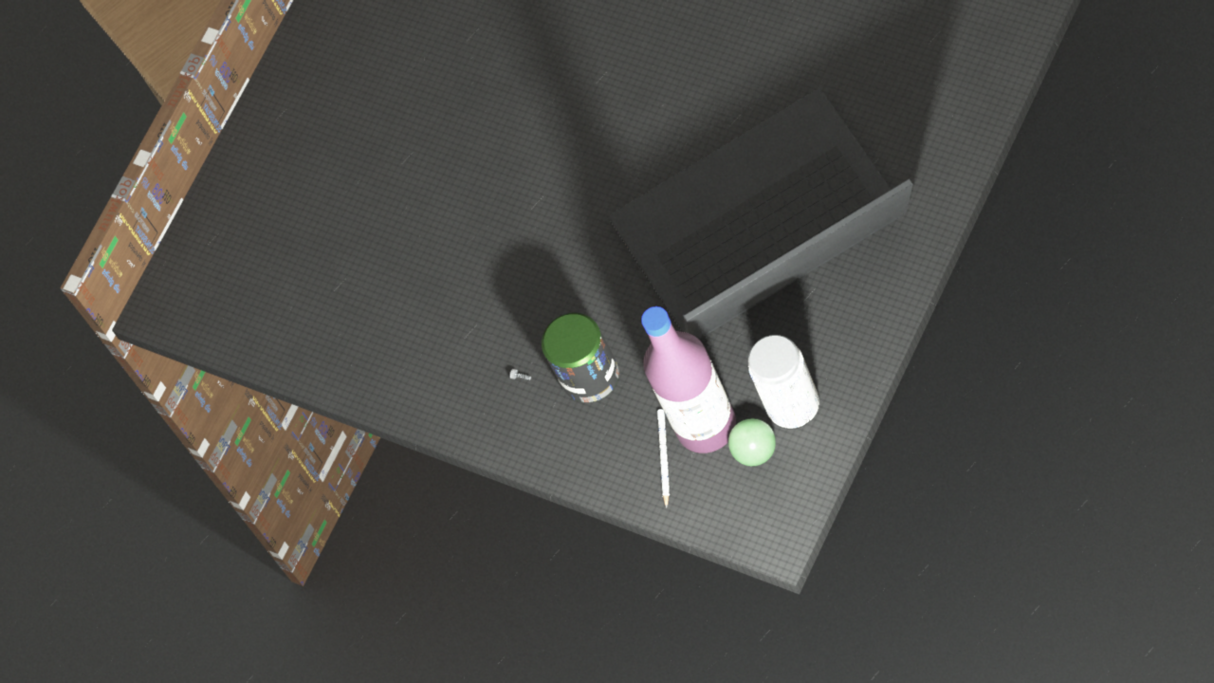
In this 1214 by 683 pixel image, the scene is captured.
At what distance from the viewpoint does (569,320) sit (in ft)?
15.125

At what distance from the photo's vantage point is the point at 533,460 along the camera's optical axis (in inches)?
183.60

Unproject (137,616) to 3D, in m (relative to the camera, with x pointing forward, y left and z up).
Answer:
(5.680, 0.702, -0.411)

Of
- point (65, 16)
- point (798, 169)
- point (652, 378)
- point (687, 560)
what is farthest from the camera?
point (65, 16)

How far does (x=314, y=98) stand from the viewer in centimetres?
495.9

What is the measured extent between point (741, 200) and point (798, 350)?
0.300m

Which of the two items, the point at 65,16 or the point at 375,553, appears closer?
the point at 375,553

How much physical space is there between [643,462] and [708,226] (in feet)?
1.052

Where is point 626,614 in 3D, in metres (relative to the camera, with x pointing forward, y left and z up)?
(5.507, -0.028, -0.396)

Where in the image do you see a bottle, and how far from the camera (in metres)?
[687,385], 4.451 metres

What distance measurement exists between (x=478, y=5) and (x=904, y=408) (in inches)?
39.28

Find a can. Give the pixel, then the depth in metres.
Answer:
(579, 357), 4.585 metres

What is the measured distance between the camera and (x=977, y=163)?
470.4cm

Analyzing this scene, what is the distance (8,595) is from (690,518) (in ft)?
5.069

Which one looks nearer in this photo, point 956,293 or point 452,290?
point 452,290

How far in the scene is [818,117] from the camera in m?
4.768

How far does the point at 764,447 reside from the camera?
14.940 feet

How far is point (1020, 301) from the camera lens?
5.583 meters

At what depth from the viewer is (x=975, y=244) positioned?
5639 mm
